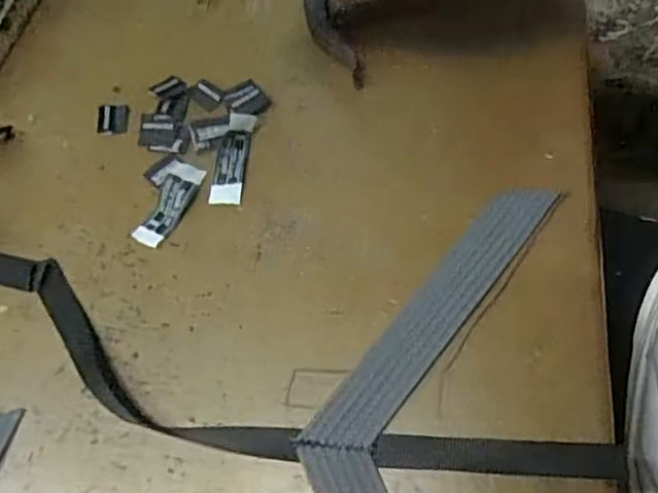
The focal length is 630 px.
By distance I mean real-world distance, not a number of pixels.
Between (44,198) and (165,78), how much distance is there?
11.0cm

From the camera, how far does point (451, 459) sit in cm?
31.7

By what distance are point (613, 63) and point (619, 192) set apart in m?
0.236

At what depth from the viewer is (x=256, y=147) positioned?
1.407 ft

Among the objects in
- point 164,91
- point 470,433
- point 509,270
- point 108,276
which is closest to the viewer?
point 470,433

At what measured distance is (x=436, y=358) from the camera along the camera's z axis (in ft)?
1.111

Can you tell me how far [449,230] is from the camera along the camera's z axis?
0.374 meters

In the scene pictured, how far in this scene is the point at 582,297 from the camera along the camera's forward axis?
1.099 feet

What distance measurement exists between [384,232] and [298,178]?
70mm

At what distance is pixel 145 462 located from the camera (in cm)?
34.8

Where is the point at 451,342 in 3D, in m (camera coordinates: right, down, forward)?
(0.068, 0.052, 0.340)

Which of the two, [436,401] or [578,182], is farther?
[578,182]

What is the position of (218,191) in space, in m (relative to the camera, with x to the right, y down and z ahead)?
(-0.066, -0.035, 0.413)

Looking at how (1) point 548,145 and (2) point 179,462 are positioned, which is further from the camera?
(1) point 548,145

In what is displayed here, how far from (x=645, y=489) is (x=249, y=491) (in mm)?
250

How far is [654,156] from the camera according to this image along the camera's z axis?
0.735 metres

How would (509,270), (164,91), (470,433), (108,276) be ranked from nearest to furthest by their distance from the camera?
1. (470,433)
2. (509,270)
3. (108,276)
4. (164,91)

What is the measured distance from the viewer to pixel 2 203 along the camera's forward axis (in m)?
0.440

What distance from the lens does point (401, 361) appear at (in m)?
0.342

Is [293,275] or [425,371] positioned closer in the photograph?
[425,371]

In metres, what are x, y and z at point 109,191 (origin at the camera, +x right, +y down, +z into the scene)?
(-0.135, -0.036, 0.430)

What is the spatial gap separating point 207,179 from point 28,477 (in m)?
0.185

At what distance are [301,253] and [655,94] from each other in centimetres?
52.1
